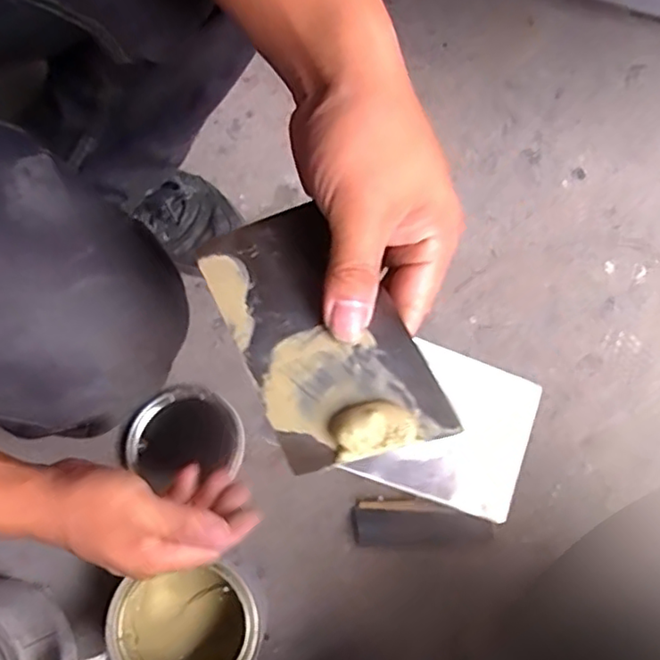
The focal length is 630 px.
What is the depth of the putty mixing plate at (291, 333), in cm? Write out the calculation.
Edges: (309, 202), (423, 440)
Real size: about 12.0 cm
Size in the image = sqrt((423 - 309)^2 + (440 - 202)^2) = 264 px
Depth = focal length * real size / size in the image = 630 * 12.0 / 264 = 28.6 cm
